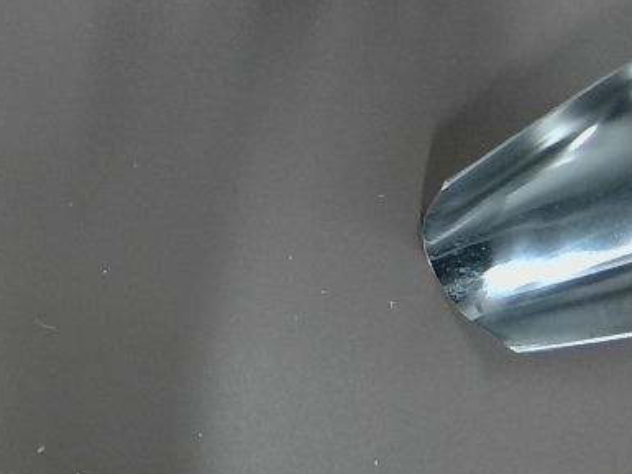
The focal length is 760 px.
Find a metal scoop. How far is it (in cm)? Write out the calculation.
Pixel: (585, 233)
Opposite edges: (569, 99), (605, 339)
Apparent size = sqrt((605 - 569)**2 + (339 - 99)**2) = 243 px
Real size ~ 9.3 cm
Depth = focal length * real size / apparent size = 760 * 9.3 / 243 = 29.1 cm
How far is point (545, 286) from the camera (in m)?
0.29
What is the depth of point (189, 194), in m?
0.31
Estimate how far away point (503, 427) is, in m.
0.30
